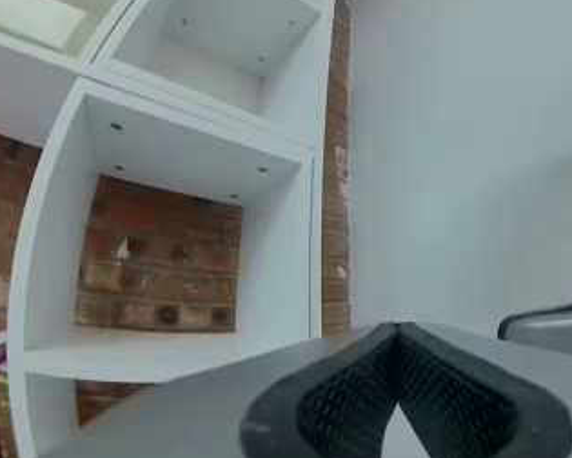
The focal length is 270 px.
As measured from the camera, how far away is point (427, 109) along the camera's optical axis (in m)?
0.60

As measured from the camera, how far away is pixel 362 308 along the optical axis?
71.0cm

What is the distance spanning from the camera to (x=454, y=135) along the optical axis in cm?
52.3

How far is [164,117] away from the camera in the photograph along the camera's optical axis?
11.18 inches

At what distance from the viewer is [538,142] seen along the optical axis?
0.35 m

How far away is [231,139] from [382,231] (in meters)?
0.49

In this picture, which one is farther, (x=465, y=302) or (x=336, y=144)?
(x=336, y=144)

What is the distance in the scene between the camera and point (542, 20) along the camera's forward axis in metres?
0.33

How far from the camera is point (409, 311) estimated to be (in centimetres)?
58.0

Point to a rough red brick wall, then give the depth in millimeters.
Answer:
(151, 264), 543 millimeters

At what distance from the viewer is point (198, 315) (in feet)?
1.86

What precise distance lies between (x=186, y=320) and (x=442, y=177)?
0.62 meters

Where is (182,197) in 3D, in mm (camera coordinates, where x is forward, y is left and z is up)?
(587, 214, 61)

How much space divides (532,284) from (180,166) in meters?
0.60

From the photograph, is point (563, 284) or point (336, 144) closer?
point (563, 284)

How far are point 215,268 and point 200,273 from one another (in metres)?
0.03

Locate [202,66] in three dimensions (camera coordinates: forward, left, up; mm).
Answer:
(573, 205, 347)

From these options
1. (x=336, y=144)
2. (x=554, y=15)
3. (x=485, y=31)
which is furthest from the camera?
(x=336, y=144)
